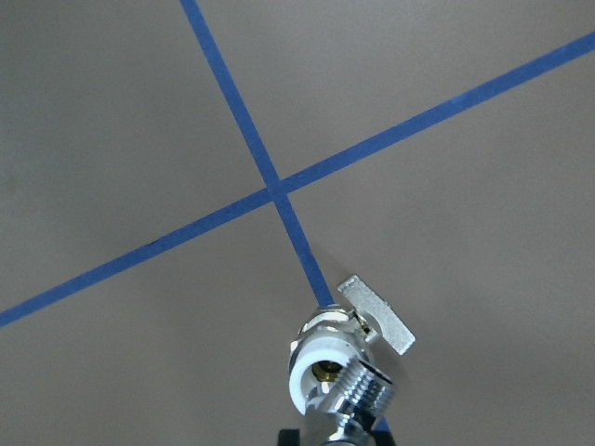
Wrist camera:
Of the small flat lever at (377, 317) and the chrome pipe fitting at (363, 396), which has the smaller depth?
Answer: Should be the chrome pipe fitting.
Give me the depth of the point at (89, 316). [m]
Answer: Roughly 0.309 m from the viewpoint.
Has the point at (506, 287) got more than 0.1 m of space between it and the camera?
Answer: yes
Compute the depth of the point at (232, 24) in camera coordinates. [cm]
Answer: Close to 28.8 cm.
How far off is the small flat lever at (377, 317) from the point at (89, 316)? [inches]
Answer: Around 8.3 in, point to point.
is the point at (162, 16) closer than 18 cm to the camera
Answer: no
